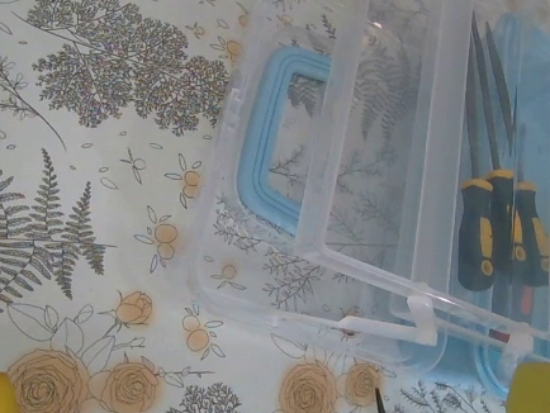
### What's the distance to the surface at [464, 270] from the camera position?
About 26.9 cm

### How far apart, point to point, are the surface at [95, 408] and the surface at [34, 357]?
About 3.9 cm

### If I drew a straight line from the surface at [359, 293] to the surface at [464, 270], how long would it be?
About 7.9 cm

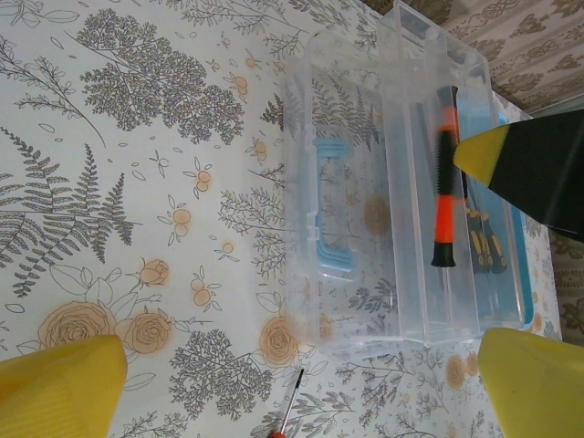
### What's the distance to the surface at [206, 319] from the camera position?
About 26.1 cm

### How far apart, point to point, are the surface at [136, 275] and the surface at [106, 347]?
About 16.3 cm

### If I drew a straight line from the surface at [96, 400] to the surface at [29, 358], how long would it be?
About 1.8 cm

